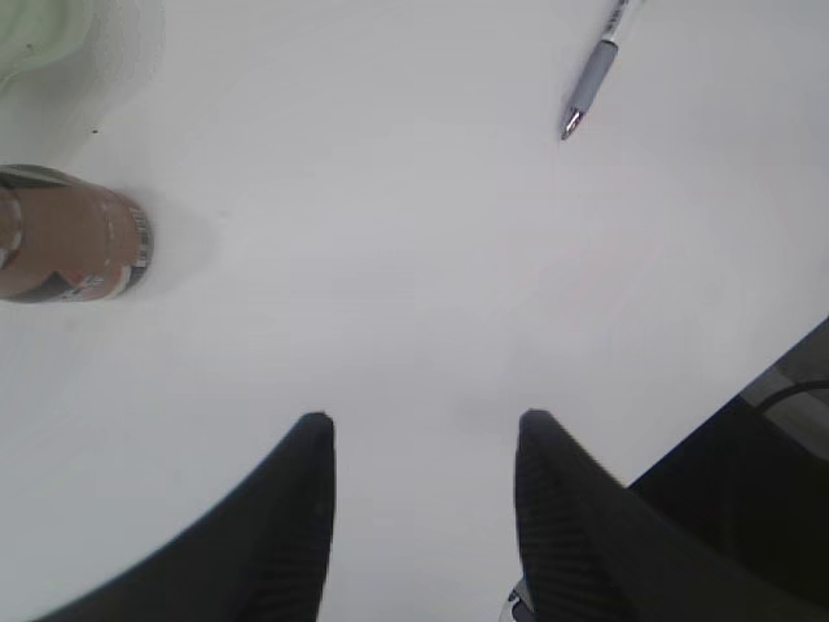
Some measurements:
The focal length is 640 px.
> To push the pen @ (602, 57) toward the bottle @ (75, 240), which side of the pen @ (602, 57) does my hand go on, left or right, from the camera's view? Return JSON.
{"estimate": "right"}
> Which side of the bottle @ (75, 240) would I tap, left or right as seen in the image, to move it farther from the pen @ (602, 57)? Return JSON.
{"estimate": "right"}
